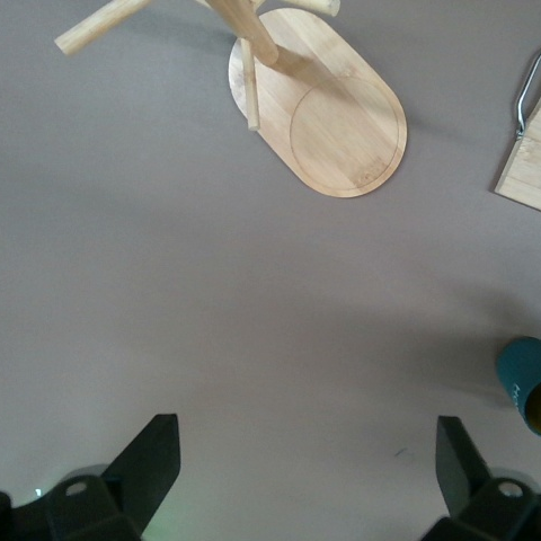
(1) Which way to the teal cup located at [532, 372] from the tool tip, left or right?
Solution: right
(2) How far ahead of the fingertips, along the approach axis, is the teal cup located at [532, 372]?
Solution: 12.0 inches
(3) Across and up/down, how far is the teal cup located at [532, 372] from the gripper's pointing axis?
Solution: 8.9 inches right, then 2.8 inches down
